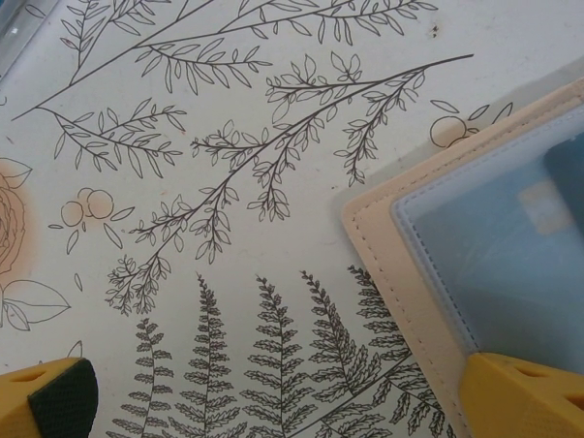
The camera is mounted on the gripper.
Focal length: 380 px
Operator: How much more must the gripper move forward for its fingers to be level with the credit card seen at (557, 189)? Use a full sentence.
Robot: The axial distance from the jaws to the credit card seen at (557, 189) is 0.6 inches.
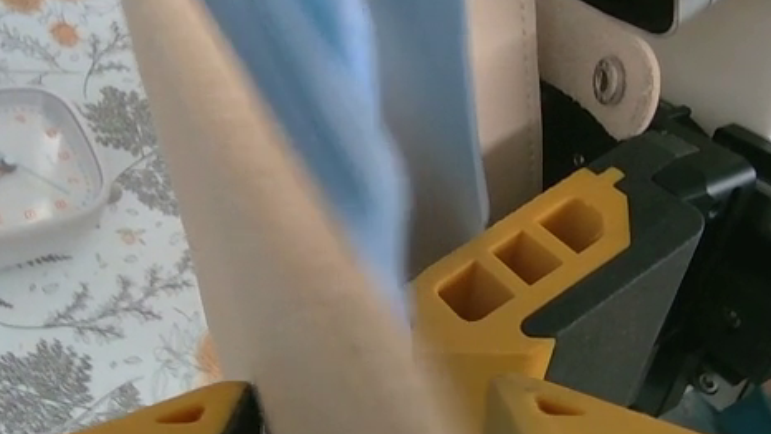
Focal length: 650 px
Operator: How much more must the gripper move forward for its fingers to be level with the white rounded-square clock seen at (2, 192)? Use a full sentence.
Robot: The axial distance from the jaws to the white rounded-square clock seen at (2, 192) is 8.6 inches.
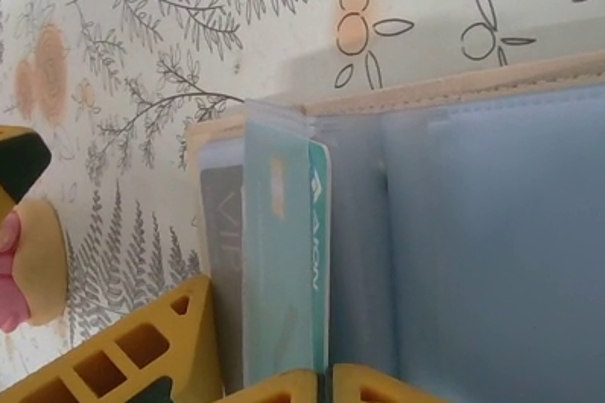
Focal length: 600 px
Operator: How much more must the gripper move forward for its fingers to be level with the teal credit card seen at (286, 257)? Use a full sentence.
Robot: The axial distance from the jaws to the teal credit card seen at (286, 257) is 1.2 inches.
